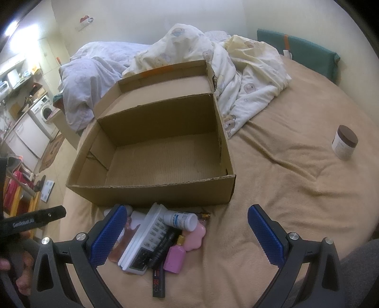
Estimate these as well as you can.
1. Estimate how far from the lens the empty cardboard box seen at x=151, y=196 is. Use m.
0.196 meters
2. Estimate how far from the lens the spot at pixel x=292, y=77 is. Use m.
0.474 meters
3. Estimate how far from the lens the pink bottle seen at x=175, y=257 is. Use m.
0.180 meters
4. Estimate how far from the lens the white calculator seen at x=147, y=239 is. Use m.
0.184 meters
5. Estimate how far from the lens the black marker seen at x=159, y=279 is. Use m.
0.161 meters
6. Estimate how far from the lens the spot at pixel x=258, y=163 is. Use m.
0.264 meters
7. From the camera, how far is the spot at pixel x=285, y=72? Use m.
0.386 meters
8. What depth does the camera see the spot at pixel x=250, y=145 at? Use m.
0.296 meters
